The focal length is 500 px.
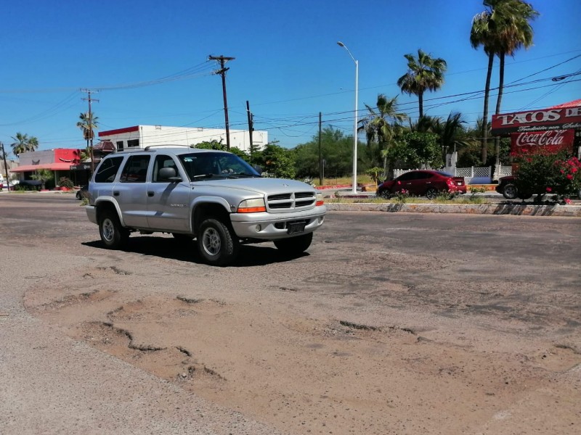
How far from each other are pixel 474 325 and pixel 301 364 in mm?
1910

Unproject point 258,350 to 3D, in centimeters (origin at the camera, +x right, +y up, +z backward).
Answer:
(-28, -117, -439)

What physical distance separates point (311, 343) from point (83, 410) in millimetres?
1961

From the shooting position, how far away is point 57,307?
5918 millimetres

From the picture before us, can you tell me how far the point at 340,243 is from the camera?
10203 mm

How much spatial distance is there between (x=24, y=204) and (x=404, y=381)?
1285 inches

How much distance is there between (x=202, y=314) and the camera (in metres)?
5.44

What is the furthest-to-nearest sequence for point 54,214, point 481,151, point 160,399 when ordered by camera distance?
point 481,151 → point 54,214 → point 160,399

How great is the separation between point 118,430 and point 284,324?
2180mm

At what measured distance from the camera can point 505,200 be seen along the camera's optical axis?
19578 millimetres

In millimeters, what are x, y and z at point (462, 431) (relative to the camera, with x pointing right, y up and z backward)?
(1041, -1295, -3023)

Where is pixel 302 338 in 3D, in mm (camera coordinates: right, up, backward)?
(111, -1124, -4660)

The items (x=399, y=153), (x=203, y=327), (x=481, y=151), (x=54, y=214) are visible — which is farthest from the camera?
(x=481, y=151)

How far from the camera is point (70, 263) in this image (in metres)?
8.68

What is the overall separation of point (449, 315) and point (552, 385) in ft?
5.52

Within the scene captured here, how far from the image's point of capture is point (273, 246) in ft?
32.4

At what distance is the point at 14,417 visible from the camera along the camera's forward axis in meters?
3.33

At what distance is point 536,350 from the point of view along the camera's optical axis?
4.21 m

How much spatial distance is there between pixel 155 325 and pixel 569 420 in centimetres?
370

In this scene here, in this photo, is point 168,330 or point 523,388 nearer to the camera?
point 523,388

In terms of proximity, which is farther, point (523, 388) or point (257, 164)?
point (257, 164)

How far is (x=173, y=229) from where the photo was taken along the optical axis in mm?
8555
